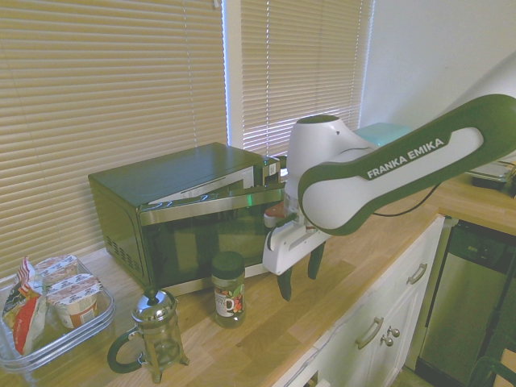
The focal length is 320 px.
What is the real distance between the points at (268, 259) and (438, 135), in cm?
32.2
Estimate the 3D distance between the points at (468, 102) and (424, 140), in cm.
5.2
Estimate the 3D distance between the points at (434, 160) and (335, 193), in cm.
11.2
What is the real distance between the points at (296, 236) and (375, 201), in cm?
19.8
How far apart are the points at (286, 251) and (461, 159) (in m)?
0.300
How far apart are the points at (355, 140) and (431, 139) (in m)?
0.155
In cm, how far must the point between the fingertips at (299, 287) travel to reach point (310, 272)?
4.2
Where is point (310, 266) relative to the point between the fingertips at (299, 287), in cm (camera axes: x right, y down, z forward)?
2.4, -3.9, 1.7
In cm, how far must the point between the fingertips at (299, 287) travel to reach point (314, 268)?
5.0
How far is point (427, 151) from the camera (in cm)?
33.5
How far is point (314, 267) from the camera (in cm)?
67.5
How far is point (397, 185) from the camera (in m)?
0.360
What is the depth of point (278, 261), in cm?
53.6
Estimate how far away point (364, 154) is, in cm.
45.5
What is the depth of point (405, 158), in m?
0.347
